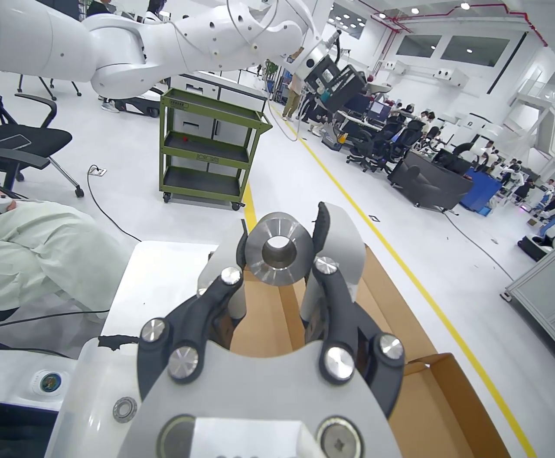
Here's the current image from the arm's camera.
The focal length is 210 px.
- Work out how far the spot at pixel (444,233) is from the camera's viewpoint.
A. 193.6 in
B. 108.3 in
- B
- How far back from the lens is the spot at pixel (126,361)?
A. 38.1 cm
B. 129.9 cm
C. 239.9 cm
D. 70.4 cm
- A
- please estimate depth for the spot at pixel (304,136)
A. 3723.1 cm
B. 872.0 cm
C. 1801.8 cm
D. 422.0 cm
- D
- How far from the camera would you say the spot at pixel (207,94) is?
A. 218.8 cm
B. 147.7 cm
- B
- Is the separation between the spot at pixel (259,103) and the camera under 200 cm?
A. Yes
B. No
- A
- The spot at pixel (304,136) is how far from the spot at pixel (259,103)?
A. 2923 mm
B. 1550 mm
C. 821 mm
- A
